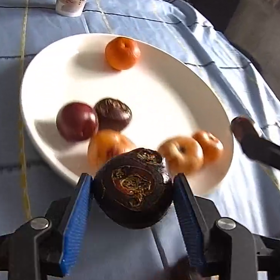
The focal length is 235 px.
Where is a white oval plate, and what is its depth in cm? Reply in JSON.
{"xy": [166, 100], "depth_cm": 32.2}
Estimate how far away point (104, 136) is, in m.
0.193
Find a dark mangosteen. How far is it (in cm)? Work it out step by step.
Pixel: (134, 195)
Edges: (99, 205), (170, 177)
Apparent size = sqrt((170 - 99)**2 + (205 - 177)**2) = 76 px
True size ~ 3.9 cm
Depth = focal length * true size / apparent size = 235 * 3.9 / 76 = 12.1 cm
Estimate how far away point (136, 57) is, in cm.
30.7
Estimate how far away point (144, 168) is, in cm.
12.1
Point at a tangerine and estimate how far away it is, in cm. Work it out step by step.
Pixel: (122, 53)
Edges: (105, 57), (139, 49)
Apparent size = sqrt((139 - 105)**2 + (57 - 49)**2) = 35 px
True size ~ 4.8 cm
Depth = focal length * true size / apparent size = 235 * 4.8 / 35 = 32.2 cm
